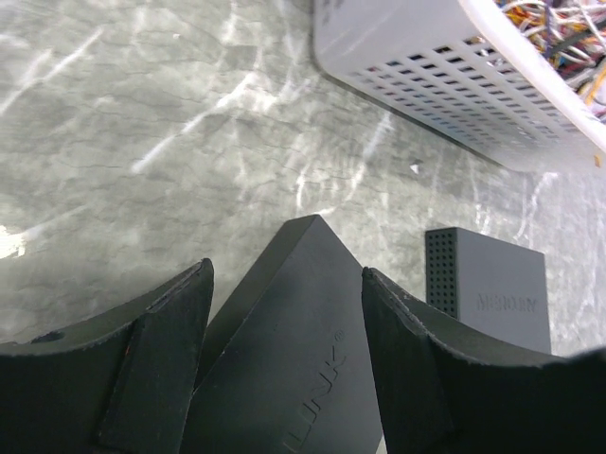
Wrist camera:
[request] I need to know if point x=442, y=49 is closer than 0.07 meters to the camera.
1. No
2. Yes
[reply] 1
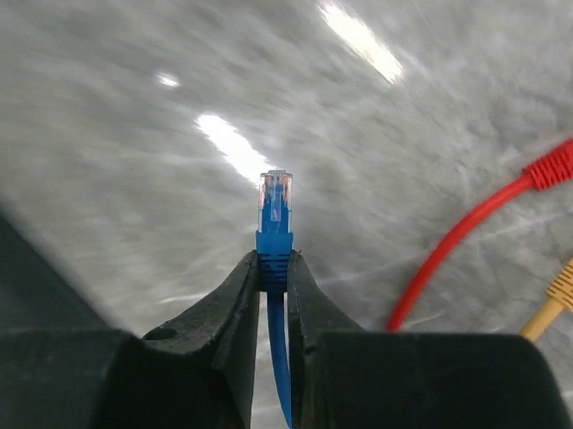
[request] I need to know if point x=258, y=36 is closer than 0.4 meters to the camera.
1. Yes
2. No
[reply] 1
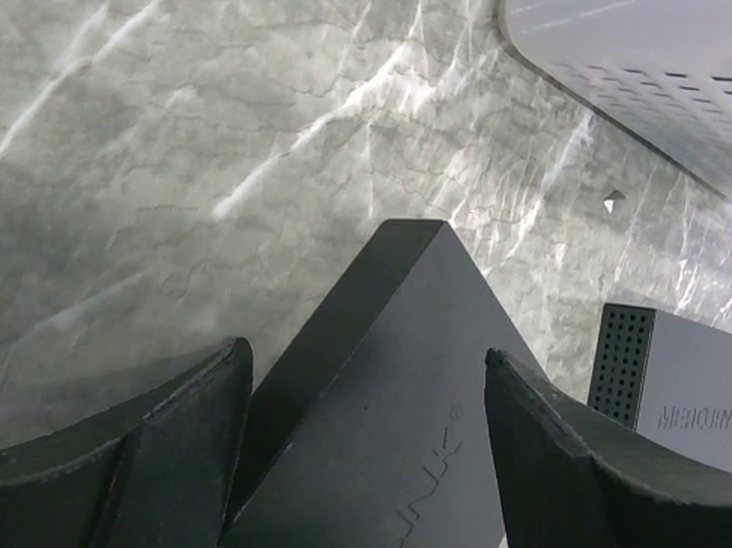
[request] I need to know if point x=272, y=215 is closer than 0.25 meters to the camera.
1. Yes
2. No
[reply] 1
